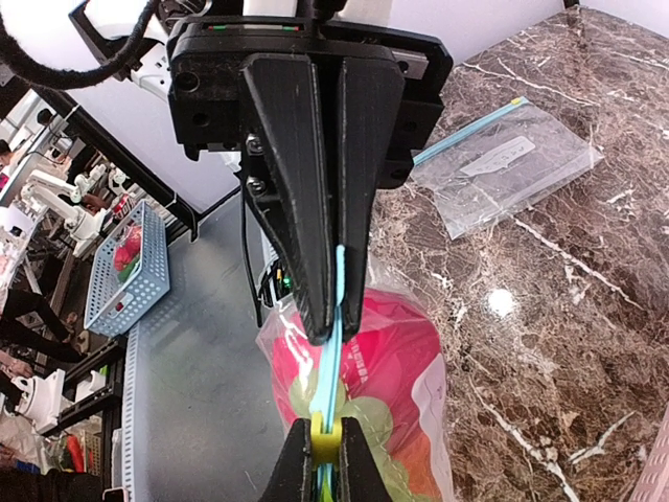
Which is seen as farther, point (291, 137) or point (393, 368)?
point (393, 368)

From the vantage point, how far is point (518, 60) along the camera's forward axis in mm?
513

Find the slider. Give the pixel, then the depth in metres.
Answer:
[326,439], 0.082 metres

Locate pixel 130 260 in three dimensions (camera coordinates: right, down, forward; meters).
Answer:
(-0.447, 0.021, 0.742)

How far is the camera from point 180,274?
0.67 meters

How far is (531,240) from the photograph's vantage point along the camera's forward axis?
346 mm

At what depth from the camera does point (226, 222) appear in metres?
0.68

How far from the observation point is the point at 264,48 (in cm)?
9.0

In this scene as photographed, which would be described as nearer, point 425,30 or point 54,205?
point 425,30

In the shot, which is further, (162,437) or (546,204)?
(162,437)

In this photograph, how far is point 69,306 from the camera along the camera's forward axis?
294.2 centimetres

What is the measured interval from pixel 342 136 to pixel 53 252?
4122 mm

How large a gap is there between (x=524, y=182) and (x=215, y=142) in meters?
0.38

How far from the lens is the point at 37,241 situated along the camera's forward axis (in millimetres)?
2820

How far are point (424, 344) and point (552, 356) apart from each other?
23.5 centimetres

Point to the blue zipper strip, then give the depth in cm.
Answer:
(332, 367), 8.7 cm

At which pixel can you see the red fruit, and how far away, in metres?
(402, 350), 0.120 metres

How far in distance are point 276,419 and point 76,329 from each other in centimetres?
309.5

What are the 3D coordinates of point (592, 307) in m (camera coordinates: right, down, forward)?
(0.255, 0.054, 0.273)

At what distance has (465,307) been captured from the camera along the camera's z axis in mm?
349
